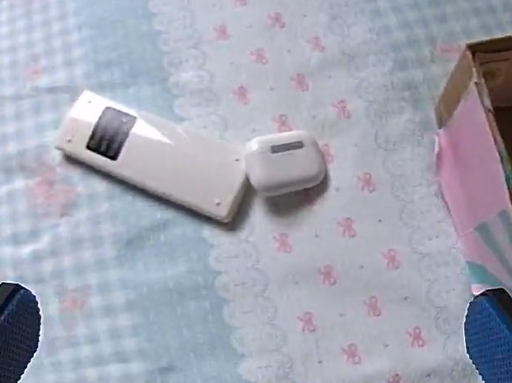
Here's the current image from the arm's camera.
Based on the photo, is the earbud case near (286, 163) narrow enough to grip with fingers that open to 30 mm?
No
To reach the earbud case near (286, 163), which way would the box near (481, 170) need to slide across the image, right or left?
Left
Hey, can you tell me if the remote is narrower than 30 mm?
No
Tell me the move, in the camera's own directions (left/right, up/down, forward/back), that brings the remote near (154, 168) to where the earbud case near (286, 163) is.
98 mm right; 4 mm up; 13 mm back
